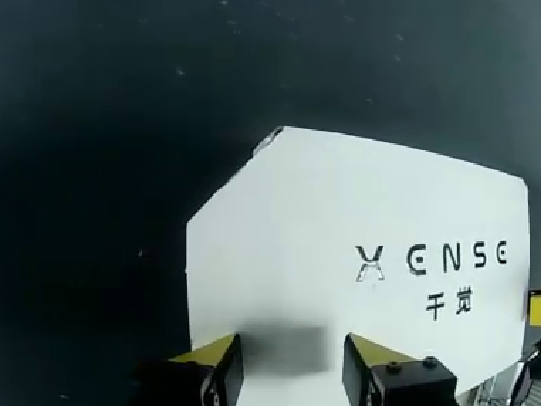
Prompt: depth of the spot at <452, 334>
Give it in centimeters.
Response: 14.0 centimeters

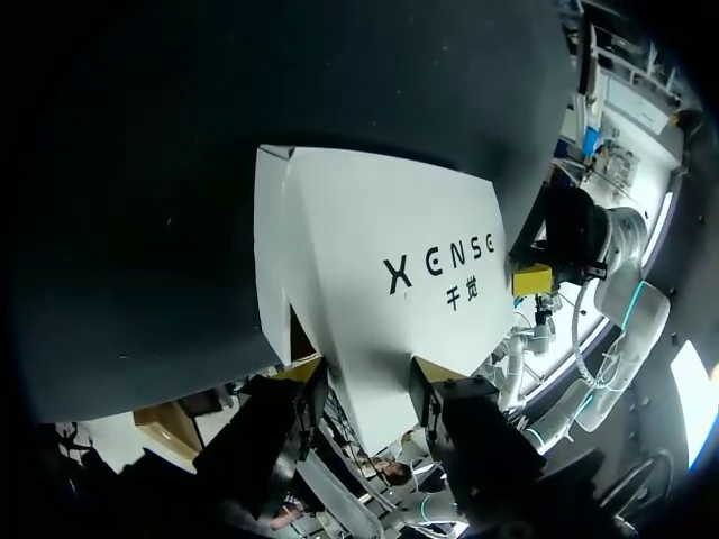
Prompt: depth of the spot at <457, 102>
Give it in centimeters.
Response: 15.5 centimeters

